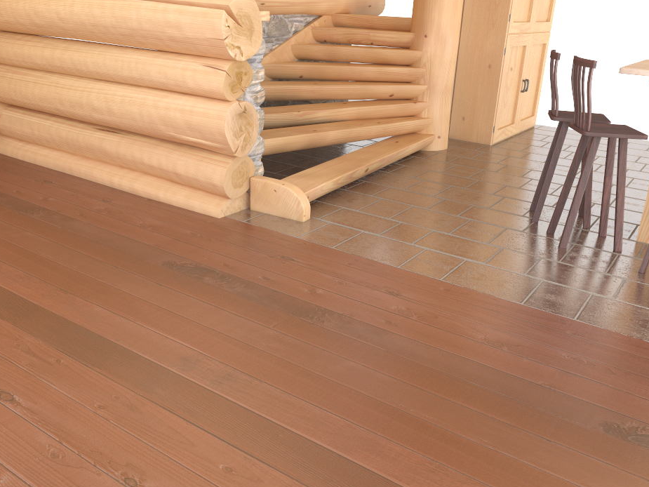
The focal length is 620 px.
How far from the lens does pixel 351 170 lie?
5.55 metres

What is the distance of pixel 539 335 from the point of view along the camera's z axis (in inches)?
130

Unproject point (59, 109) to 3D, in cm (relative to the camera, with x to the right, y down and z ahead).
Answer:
(-240, -121, 563)

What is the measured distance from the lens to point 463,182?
239 inches

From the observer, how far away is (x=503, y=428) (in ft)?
8.42

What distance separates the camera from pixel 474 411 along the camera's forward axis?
2665mm

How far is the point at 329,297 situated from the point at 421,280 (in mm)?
644

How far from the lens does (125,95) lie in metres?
5.08

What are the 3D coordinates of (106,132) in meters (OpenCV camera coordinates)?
(-1.92, -0.98, 5.48)

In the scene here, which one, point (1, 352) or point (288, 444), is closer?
point (288, 444)

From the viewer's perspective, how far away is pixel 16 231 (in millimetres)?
4349

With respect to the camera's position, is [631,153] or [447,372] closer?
[447,372]

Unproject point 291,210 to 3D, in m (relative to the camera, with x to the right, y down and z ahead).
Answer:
(-0.26, -0.25, 4.81)

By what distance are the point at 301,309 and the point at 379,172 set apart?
3.10 m

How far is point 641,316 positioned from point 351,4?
541 cm

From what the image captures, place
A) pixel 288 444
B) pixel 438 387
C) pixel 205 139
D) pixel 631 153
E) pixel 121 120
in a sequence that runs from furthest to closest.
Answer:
1. pixel 631 153
2. pixel 121 120
3. pixel 205 139
4. pixel 438 387
5. pixel 288 444

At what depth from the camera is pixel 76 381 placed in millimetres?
2743

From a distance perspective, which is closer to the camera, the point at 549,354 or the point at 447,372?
the point at 447,372

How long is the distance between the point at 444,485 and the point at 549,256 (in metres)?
2.53

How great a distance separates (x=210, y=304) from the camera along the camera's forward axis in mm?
3472

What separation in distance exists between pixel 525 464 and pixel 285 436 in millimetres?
926

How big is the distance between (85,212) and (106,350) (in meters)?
2.10

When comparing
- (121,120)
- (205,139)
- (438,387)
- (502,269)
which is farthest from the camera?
(121,120)
